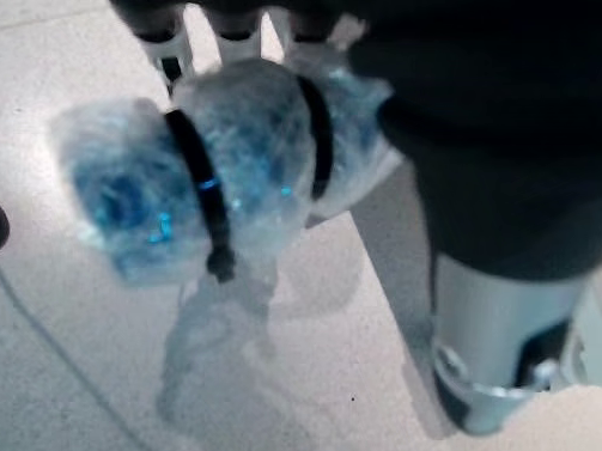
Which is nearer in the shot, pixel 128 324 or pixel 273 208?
pixel 273 208

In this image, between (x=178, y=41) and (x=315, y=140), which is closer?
(x=315, y=140)

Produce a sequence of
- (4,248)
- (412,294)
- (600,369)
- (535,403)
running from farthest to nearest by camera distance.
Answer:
(535,403)
(412,294)
(600,369)
(4,248)

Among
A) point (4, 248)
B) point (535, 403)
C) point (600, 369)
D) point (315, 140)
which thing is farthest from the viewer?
point (535, 403)

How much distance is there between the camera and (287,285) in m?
0.45

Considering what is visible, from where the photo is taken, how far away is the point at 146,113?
0.11m

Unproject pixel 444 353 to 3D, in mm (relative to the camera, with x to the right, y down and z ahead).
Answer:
(52, 47, 135)

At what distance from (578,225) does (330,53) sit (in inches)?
3.54

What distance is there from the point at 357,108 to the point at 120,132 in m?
0.07

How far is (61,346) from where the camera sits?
1.133 ft

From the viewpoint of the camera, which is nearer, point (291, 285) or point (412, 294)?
point (291, 285)

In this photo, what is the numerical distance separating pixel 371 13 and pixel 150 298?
0.37 m

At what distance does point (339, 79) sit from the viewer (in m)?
0.12

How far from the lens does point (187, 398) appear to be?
385 millimetres

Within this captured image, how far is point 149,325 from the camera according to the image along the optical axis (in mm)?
379

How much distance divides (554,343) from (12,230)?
0.42 m

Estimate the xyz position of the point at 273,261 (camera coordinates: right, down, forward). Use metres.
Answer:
(-0.033, 0.044, 0.443)

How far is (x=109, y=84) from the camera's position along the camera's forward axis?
0.40 meters

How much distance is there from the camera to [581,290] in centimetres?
9.2

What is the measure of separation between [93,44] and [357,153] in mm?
402

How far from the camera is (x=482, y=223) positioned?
8.1cm

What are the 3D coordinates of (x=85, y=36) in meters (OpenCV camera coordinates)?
(-0.225, -0.197, 0.400)
